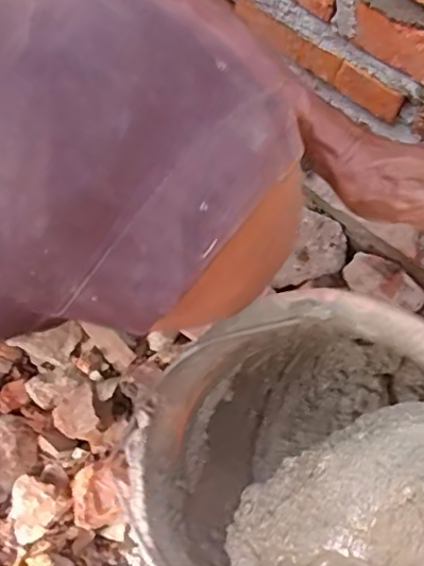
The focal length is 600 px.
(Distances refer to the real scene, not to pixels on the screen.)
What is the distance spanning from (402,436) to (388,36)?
0.262 metres

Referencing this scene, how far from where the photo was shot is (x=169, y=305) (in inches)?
6.28

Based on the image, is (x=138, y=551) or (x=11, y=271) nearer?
(x=11, y=271)

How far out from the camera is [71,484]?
566mm

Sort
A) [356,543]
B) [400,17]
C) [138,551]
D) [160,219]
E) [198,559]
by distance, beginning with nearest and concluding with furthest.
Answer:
1. [160,219]
2. [356,543]
3. [400,17]
4. [198,559]
5. [138,551]

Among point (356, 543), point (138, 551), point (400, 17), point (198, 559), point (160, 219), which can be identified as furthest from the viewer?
point (138, 551)

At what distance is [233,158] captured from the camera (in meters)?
0.159

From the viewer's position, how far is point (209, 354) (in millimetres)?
395

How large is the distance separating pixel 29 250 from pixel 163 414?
0.904 feet

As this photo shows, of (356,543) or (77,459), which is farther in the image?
(77,459)

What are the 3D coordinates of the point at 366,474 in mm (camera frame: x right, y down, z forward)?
(71, 87, 271)

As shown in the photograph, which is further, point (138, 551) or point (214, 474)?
point (138, 551)

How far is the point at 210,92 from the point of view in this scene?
160 millimetres

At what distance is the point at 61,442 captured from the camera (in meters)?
0.574

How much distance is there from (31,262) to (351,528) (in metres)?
0.196

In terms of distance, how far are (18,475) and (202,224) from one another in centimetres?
48.4

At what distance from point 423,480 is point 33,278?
18.7 centimetres

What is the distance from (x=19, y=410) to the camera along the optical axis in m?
0.586

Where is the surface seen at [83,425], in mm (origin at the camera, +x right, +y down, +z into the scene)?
(-111, 124, 554)

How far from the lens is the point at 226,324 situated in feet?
1.265

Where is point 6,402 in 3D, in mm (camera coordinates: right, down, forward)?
(-187, 110, 590)

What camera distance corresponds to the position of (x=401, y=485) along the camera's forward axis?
0.260m

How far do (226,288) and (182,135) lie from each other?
2.19 inches
